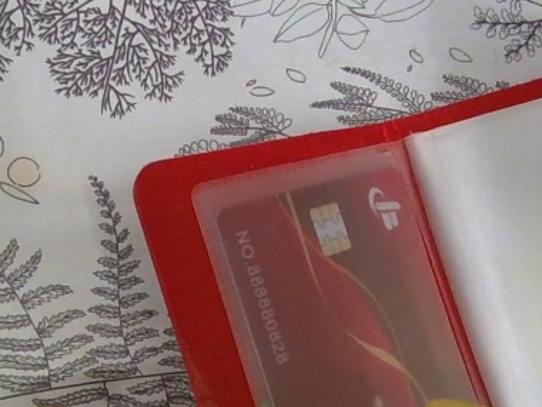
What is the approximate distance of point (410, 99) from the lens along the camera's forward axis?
153mm

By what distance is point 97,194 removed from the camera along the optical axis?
13.1 cm

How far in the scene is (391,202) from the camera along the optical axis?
137 millimetres

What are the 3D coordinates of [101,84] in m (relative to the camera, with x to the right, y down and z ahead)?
(-0.042, -0.029, 0.136)

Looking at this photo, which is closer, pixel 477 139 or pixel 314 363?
pixel 314 363

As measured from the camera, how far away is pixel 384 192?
137 mm

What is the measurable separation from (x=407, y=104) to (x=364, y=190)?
1.28 inches

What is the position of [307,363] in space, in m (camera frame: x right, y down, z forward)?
(0.008, 0.035, 0.122)

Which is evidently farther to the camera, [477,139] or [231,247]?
[477,139]

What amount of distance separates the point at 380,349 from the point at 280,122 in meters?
0.06

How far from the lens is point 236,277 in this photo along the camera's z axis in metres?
0.12

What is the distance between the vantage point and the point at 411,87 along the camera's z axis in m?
0.15

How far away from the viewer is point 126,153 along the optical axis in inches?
5.28

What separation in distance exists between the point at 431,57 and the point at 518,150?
0.03m

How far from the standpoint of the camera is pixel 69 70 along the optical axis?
0.14 meters

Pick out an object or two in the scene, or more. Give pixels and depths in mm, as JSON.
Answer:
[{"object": "red credit card", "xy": [347, 357], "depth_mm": 125}, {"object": "card holder", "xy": [183, 314], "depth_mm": 118}]

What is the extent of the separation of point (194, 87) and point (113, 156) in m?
0.03
